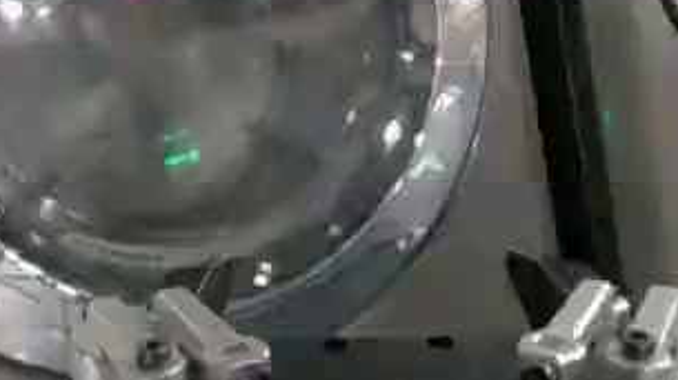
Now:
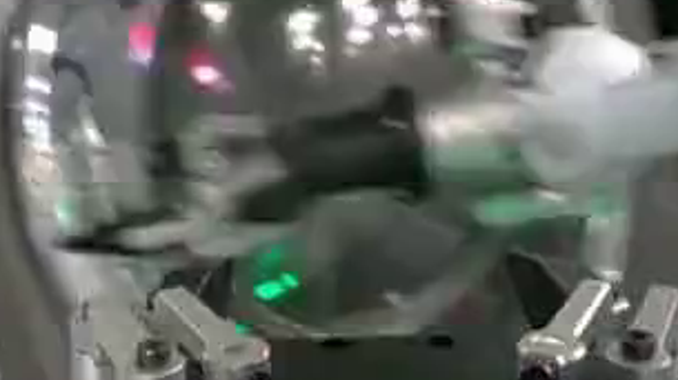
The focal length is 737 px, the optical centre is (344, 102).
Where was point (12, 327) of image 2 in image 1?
out of view
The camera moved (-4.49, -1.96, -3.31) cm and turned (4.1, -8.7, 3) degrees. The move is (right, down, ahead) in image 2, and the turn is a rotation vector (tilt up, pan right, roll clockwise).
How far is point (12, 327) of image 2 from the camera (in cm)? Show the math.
In image 1: out of view, so can't triangulate
Depth ≈ 58.4 cm
